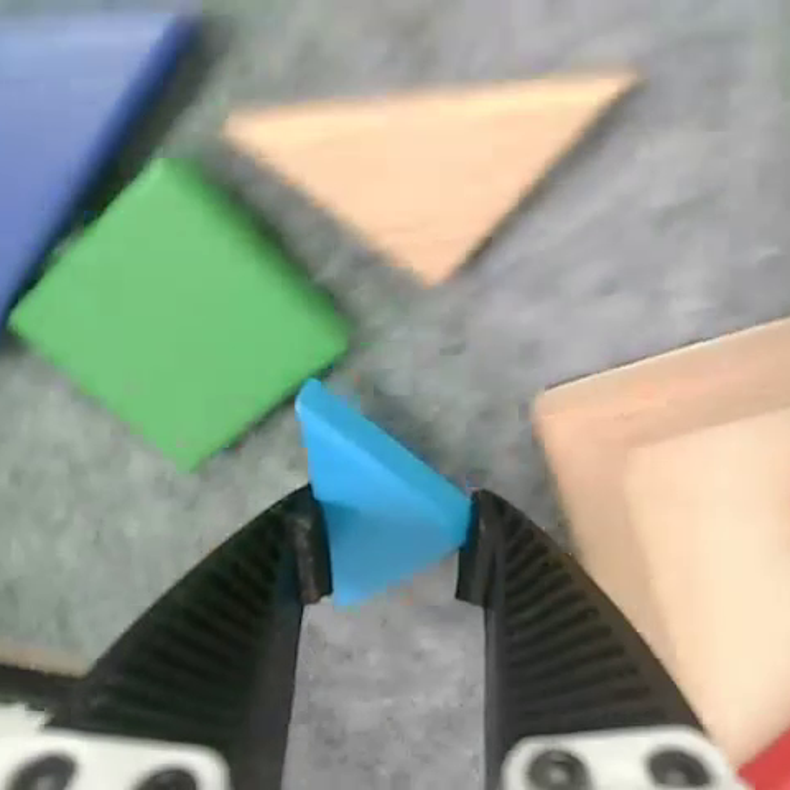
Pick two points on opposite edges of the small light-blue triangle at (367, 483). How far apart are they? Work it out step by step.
True size ≈ 1.9 cm
Edge pixels: (313, 495), (434, 470)
Apparent size = √((434 - 313)² + (495 - 470)²) = 124 px
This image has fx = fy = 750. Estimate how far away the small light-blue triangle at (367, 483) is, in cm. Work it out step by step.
Depth = focal length × true size / apparent size = 750 × 1.9 / 124 = 11.5 cm
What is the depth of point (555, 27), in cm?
9.4
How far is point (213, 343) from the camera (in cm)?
11.0
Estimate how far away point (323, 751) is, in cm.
16.6
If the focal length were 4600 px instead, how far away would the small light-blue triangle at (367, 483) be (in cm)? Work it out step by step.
Depth = focal length × true size / apparent size = 4600 × 1.9 / 124 = 70.5 cm
